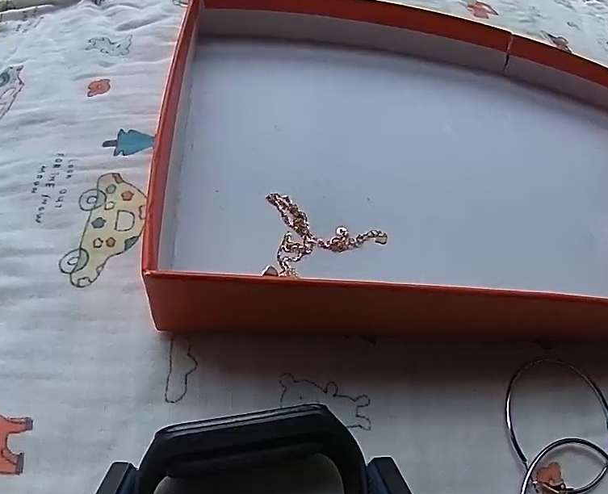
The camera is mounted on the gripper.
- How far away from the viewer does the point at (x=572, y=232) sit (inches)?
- ~8.1 inches.
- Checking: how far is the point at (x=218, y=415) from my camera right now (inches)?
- ~5.2 inches.
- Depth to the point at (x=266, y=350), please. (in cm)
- ~14.6 centimetres.
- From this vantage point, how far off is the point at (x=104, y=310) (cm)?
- ~14.7 centimetres.
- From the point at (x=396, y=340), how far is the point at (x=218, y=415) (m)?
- ~0.061 metres.
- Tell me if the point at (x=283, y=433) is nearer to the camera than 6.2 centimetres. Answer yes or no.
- No.
